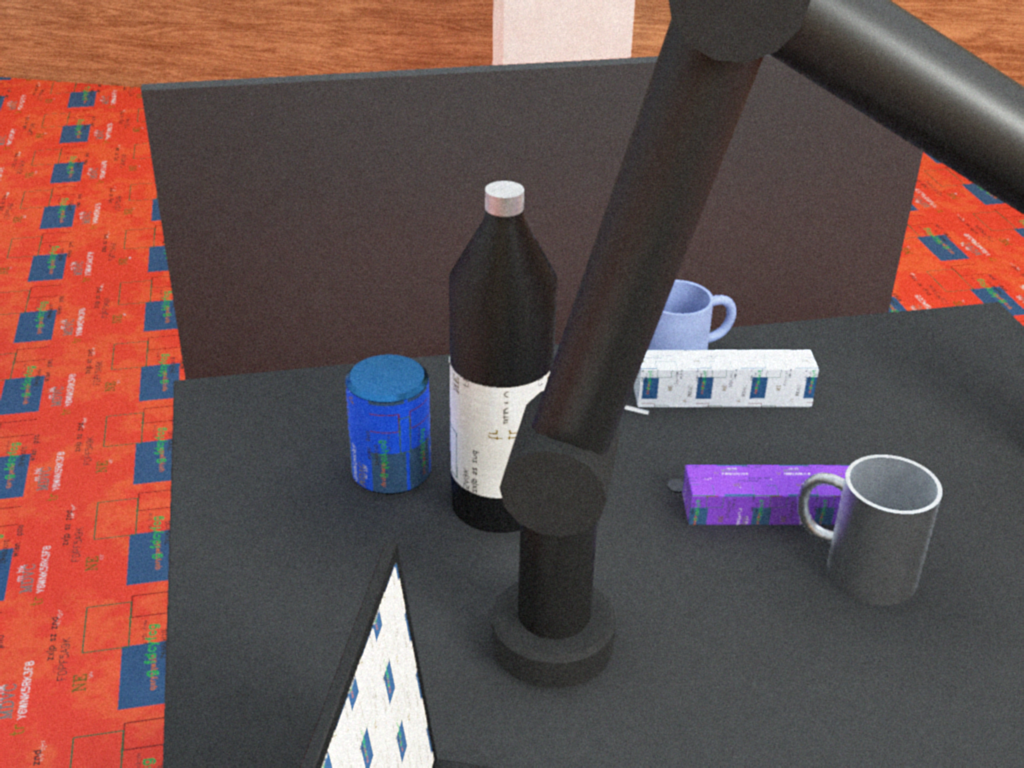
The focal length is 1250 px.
Figure out the length of the can.
Answer:
Around 4.9in
I'd like to know the width of the can.
Answer:
Around 2.8in
9in of clearance, enough for the mug at (874, 534)? (yes/no)
Answer:
Yes
